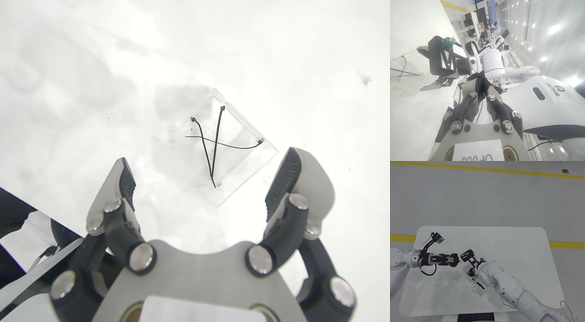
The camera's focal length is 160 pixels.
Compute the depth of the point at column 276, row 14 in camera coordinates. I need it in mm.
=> 145 mm
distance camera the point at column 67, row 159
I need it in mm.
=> 224 mm
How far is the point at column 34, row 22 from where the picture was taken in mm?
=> 169 mm
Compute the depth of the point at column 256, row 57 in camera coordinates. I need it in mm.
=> 160 mm
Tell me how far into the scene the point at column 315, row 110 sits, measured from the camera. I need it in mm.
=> 173 mm
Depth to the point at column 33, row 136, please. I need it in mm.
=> 216 mm
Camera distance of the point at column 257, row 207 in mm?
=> 225 mm
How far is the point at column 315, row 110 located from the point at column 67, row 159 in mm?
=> 328 mm
